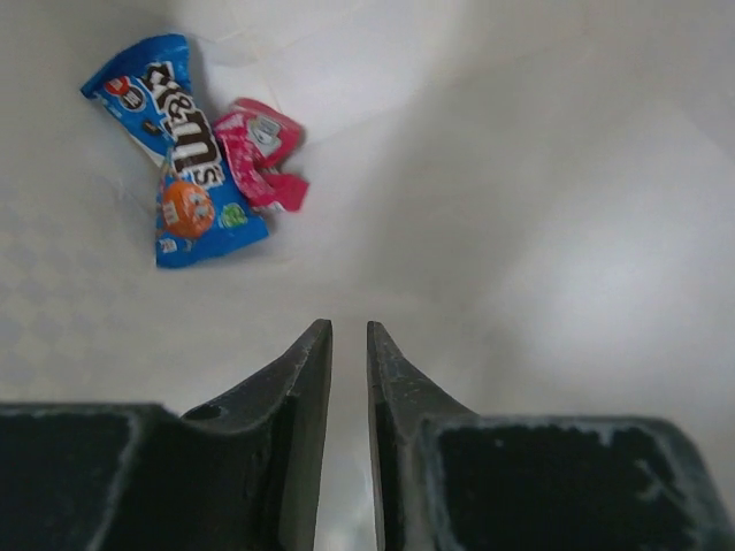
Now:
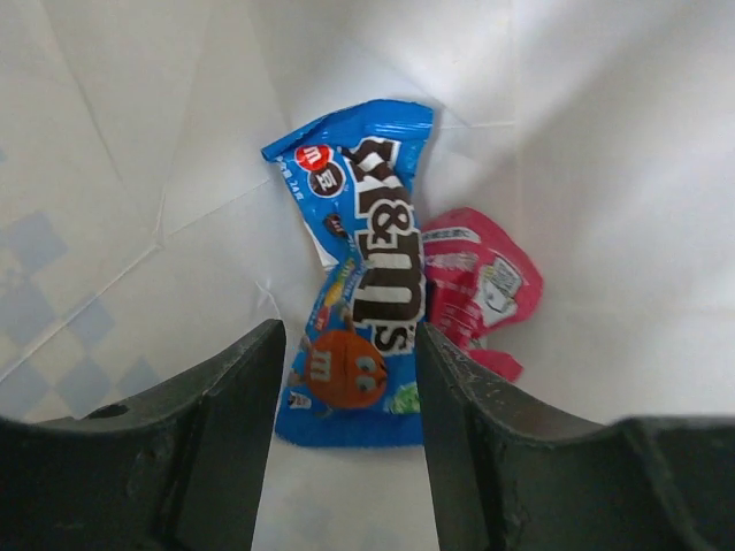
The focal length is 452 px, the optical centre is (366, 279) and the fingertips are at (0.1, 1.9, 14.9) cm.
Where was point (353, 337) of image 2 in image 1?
[181, 184]
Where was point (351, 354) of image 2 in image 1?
[184, 196]
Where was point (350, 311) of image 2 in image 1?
[173, 168]
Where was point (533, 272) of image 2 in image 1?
[290, 122]
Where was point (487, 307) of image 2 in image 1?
[260, 144]
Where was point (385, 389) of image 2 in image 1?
[215, 211]
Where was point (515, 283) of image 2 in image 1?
[276, 128]
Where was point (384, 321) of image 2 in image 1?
[196, 166]
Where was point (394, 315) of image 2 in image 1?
[200, 161]
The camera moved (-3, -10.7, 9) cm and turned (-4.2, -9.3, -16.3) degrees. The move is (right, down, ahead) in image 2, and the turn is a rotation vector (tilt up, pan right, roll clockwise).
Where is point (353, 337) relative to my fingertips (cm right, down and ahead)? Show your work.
Match in image 1: (181, 184)
Lens distortion: small
With the camera's turn undone = (181, 184) rotated by (4.2, 9.3, 16.3) degrees = (295, 117)
Shift in y = 117 − 337 = -220 px
Pixels from centre = 117 − 279 = -162 px
Depth = (focal length × move down − pixels from centre × move ahead) ÷ shift = (452 × (-10.7) − (-162) × 9) ÷ (-220) = (-4836.4 − (-1458)) ÷ (-220) = -3378.4 ÷ (-220) = 15.4 cm
Right of the camera = (x − centre x) × depth ÷ focal length = (353 − 366) × 15.4 ÷ 452 = -0.4 cm
Down from the camera = (y − centre y) × depth ÷ focal length = (337 − 279) × 15.4 ÷ 452 = 2.0 cm
From the fingertips = (right, down, depth) − fingertips = (-0.4, 2.0, 15.4) − (0.1, 1.9, 14.9) = (-0.5, 0.1, 0.5) cm
Would the fingertips close on that exact spot? yes
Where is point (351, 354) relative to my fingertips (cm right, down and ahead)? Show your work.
Match in image 1: (184, 196)
Lens distortion: small
With the camera's turn undone = (184, 196) rotated by (4.2, 9.3, 16.3) degrees = (295, 130)
Shift in y = 130 − 354 = -224 px
Pixels from centre = 130 − 279 = -149 px
Depth = (focal length × move down − pixels from centre × move ahead) ÷ shift = (452 × (-10.7) − (-149) × 9) ÷ (-224) = (-4836.4 − (-1341)) ÷ (-224) = -3495.4 ÷ (-224) = 15.6 cm
Right of the camera = (x − centre x) × depth ÷ focal length = (351 − 366) × 15.6 ÷ 452 = -0.5 cm
Down from the camera = (y − centre y) × depth ÷ focal length = (354 − 279) × 15.6 ÷ 452 = 2.6 cm
From the fingertips = (right, down, depth) − fingertips = (-0.5, 2.6, 15.6) − (0.1, 1.9, 14.9) = (-0.6, 0.7, 0.7) cm
Would the fingertips close on that exact spot? yes
